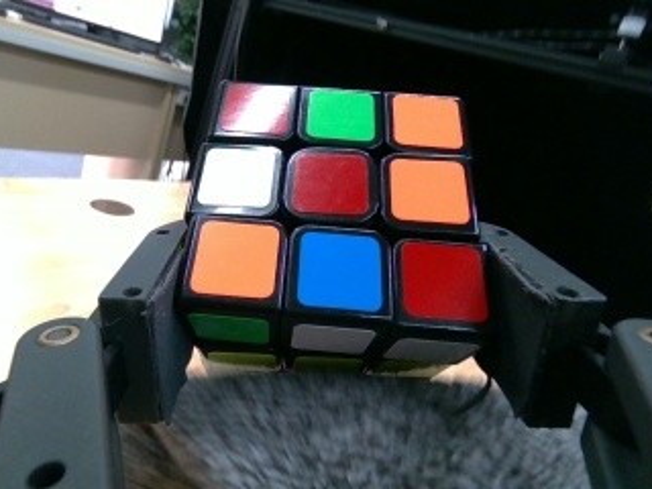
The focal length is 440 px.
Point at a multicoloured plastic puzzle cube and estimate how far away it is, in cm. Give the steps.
Location: (333, 263)
Endpoints: (189, 220), (477, 239)
Size in pixels = sqrt((477 - 189)^2 + (239 - 220)^2) = 289 px
True size ≈ 6.1 cm
Depth = focal length * true size / size in pixels = 440 * 6.1 / 289 = 9.3 cm
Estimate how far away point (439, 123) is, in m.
0.108
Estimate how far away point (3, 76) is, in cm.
138.9
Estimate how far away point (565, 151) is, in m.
1.094
